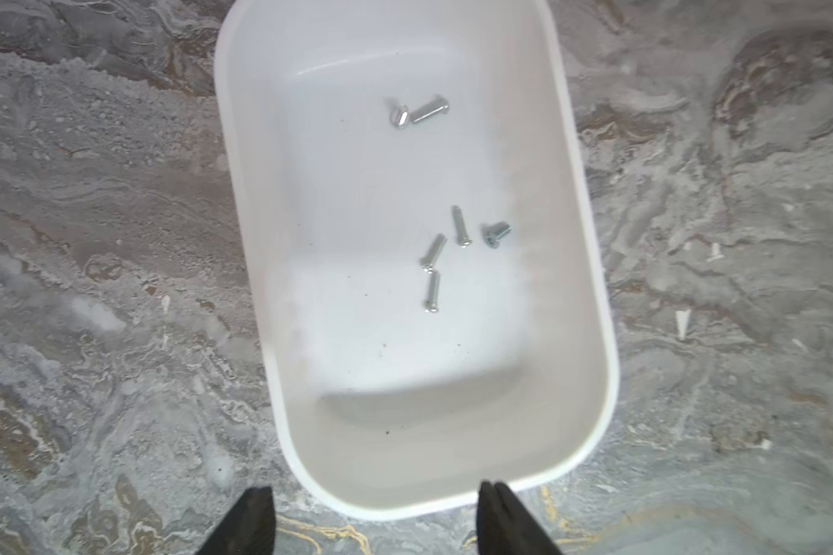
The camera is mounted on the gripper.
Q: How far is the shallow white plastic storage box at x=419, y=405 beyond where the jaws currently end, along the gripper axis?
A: Approx. 4.7in.
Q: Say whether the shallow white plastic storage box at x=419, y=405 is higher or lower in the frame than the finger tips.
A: Higher.
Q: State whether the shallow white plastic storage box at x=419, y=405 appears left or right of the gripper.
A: Right.
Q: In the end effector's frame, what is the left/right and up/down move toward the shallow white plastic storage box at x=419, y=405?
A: 1.0in to the right, then 3.6in down.
